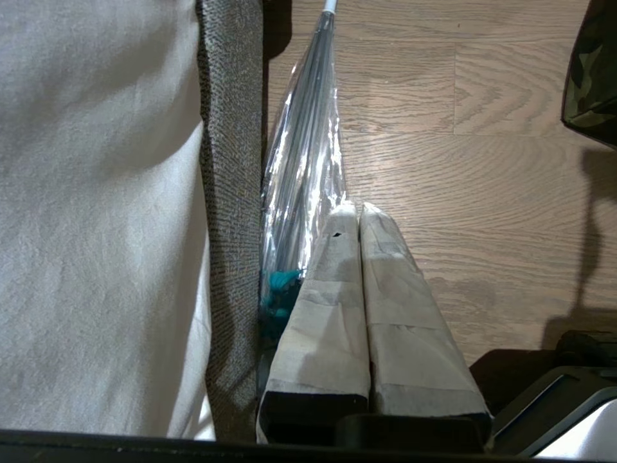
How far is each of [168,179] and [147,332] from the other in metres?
0.081

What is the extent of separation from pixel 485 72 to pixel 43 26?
1.943ft

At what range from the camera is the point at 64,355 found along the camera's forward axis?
12.3cm

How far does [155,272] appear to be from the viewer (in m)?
0.176

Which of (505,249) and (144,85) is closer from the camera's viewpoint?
(144,85)

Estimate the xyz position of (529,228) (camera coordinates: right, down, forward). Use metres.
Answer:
(0.312, -0.004, 0.577)

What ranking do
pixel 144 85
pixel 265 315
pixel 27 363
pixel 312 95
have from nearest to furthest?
pixel 27 363 → pixel 144 85 → pixel 265 315 → pixel 312 95

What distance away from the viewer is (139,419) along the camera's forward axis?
157mm

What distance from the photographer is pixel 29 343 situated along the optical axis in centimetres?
11.1

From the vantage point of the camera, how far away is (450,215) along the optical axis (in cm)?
58.3

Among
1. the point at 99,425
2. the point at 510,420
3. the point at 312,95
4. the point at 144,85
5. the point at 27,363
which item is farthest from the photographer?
the point at 312,95

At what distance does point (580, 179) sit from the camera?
1.883 feet

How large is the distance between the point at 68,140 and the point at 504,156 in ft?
1.886

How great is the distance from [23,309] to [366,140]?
1.732ft

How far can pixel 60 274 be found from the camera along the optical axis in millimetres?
126

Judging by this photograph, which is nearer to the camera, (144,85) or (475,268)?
(144,85)

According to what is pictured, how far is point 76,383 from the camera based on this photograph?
126mm

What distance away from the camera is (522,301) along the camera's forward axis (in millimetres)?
576

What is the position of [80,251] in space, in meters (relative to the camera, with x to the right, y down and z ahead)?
(-0.074, 0.006, 0.135)

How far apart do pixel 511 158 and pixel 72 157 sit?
579mm

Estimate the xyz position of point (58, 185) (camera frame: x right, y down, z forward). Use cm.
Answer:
(-7.7, -1.4, 12.9)

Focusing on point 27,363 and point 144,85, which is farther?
point 144,85

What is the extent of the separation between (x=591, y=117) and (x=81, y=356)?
0.626m
